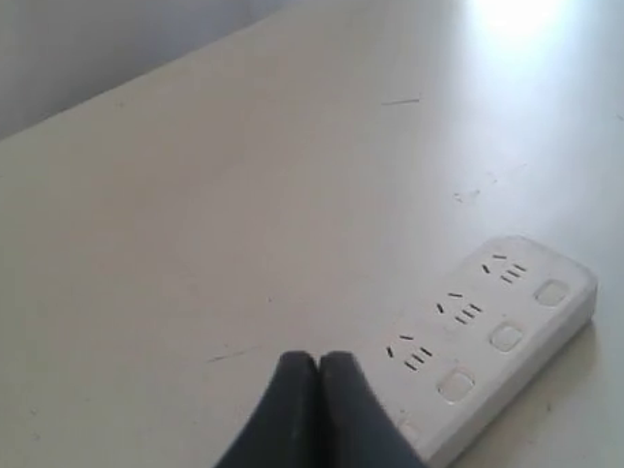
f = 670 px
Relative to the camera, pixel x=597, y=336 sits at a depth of 14.8in.
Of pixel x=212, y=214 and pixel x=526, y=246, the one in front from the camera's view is pixel x=526, y=246.
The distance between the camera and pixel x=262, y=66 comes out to 27.3in.
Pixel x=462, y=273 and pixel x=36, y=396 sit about 10.1in from each other.
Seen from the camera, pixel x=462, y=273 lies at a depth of 15.2in.
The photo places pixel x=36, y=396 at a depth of 15.5in.
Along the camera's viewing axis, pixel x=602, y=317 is 15.2in out.
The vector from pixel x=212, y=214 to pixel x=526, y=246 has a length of 9.1in.
